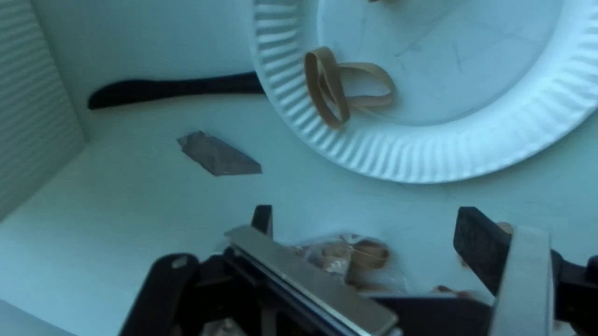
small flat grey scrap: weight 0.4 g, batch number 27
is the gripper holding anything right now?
it doesn't look like it, the jaws are open with nothing gripped between them.
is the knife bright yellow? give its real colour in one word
black
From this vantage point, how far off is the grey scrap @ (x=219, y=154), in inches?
about 11.7 inches
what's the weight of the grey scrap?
the grey scrap weighs 0.4 g.
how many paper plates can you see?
there's one paper plate in view.
